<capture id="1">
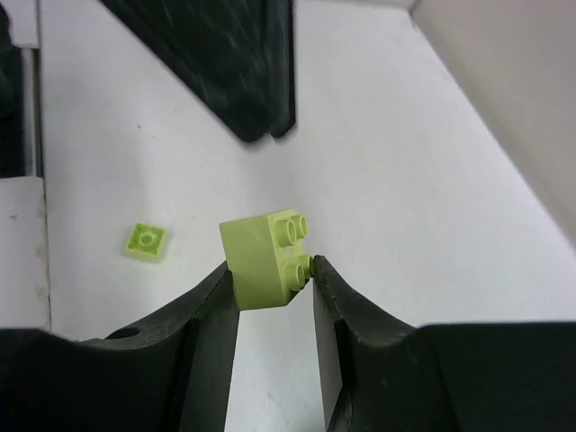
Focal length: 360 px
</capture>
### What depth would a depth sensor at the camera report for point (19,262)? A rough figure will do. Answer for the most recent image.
About 331 mm

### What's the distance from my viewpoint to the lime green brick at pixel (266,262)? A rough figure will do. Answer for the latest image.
About 124 mm

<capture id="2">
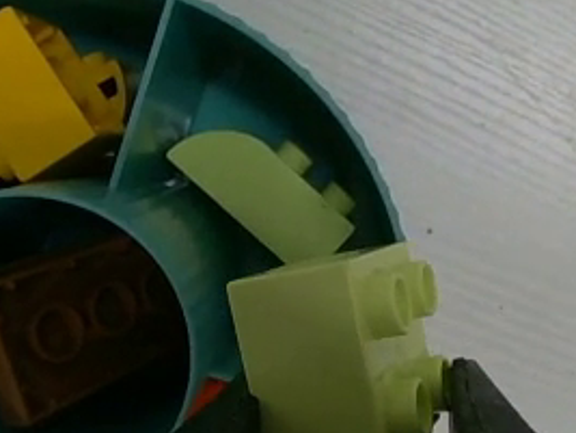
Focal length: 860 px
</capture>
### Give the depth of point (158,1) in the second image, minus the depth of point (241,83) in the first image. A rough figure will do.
98 mm

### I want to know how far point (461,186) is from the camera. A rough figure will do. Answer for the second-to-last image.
About 553 mm

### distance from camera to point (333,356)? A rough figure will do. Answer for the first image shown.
About 79 mm

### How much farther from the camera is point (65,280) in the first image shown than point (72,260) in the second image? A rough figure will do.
136 mm

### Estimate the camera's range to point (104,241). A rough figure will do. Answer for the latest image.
About 210 mm

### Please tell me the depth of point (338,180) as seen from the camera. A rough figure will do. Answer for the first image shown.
About 489 mm

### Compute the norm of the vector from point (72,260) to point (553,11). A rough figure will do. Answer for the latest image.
About 168 mm

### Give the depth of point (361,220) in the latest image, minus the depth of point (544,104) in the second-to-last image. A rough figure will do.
-365 mm

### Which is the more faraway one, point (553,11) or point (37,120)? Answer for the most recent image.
Point (553,11)

